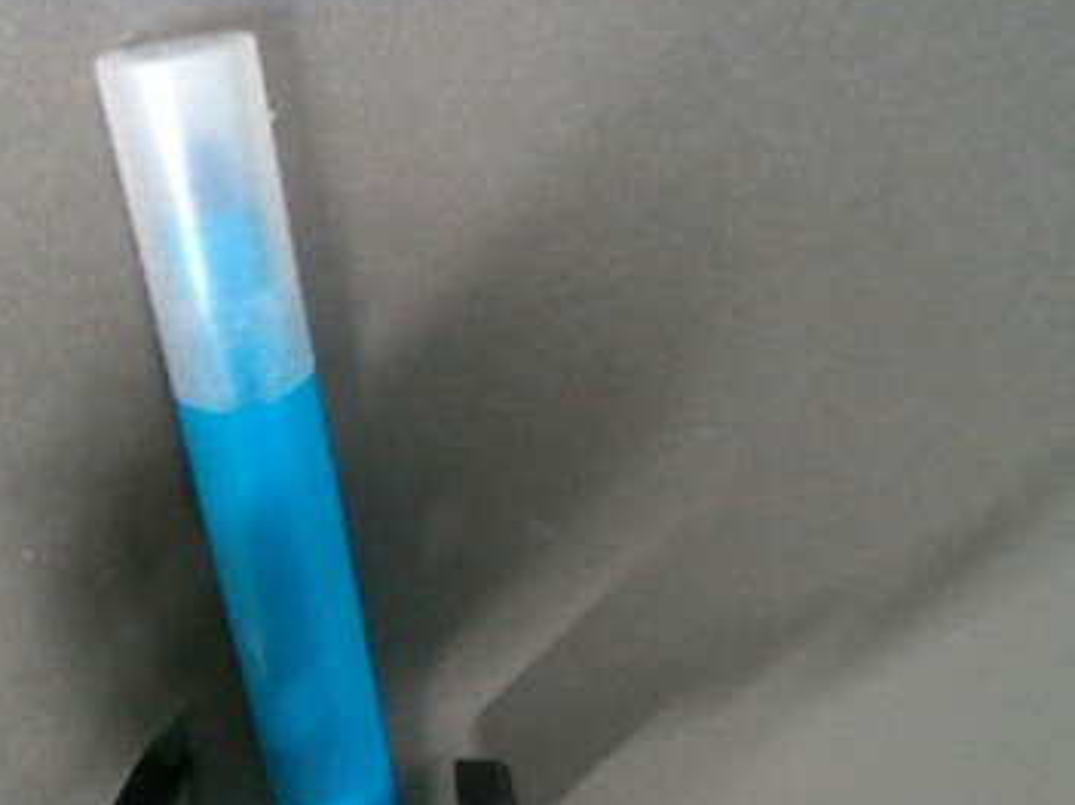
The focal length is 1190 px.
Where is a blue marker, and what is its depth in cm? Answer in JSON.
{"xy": [185, 99], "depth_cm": 10.8}
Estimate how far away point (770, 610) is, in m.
0.157
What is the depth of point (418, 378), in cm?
13.6
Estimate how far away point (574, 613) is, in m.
0.153
